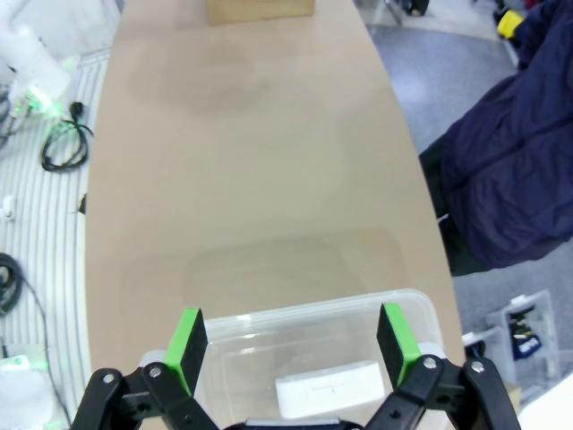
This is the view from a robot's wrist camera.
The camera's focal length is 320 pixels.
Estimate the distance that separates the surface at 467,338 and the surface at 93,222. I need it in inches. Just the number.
54.5
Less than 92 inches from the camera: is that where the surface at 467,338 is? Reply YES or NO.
YES.
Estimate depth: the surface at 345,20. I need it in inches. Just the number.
25.9
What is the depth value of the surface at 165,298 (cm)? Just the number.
46.1
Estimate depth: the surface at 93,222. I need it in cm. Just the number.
49.1
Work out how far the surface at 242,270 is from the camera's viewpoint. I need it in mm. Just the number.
479
